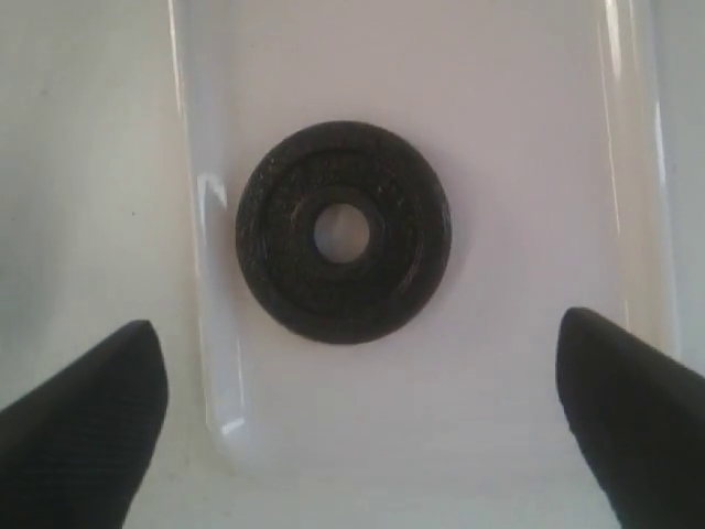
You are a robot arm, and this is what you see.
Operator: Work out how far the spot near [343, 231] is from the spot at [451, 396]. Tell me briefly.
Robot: Close to 8.5 cm.
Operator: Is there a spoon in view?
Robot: No.
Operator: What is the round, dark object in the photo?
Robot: A black disc with a hole in the middle, like a weight plate.
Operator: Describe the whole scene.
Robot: A round black disc with a central hole lies in a pale, shiny tray with rounded corners. The tray sits on a light-coloured surface. Two dark, blurry gripper fingers reach in from the lower left and lower right.
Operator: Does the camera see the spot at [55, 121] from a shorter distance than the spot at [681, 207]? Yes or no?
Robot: No
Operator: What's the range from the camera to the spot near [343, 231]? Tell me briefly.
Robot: Somewhere near 23.8 cm.
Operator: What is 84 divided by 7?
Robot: 84 divided by 7 is 12.
